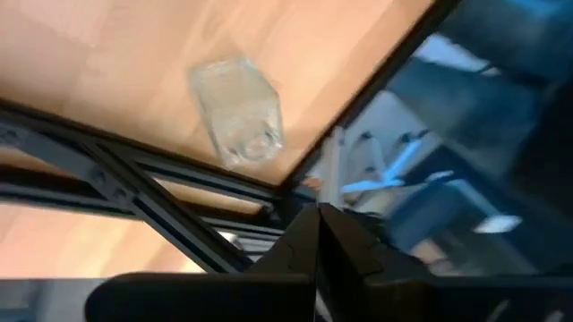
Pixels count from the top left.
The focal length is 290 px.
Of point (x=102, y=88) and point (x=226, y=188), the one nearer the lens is point (x=102, y=88).
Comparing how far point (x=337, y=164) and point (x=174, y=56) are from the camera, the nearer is point (x=174, y=56).
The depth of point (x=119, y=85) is 21.5 centimetres.
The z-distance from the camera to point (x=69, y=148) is 19.4 centimetres.
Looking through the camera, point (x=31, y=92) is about 19.3 centimetres away.
